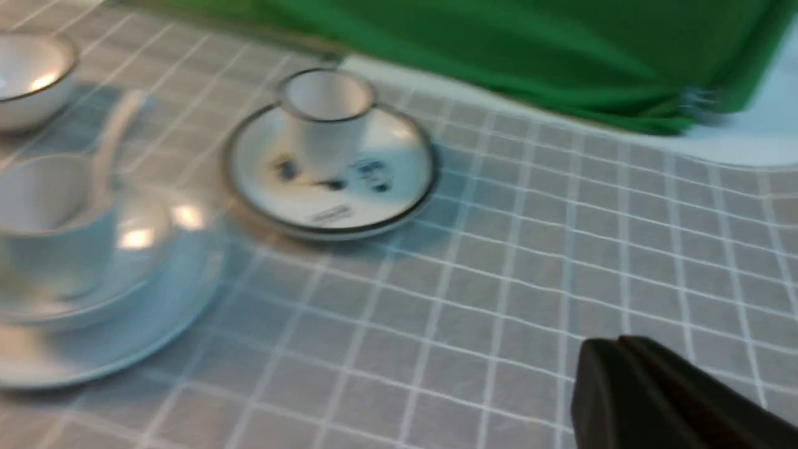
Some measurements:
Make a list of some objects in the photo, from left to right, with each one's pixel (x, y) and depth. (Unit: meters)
white plate: [30, 358]; 0.348 m
white bowl: [37, 72]; 0.502 m
white cup: [51, 237]; 0.322 m
white spoon: [100, 193]; 0.355 m
white plate: [146, 229]; 0.408 m
white cup: [325, 116]; 0.480 m
white plate: [394, 174]; 0.522 m
green cloth: [627, 64]; 0.608 m

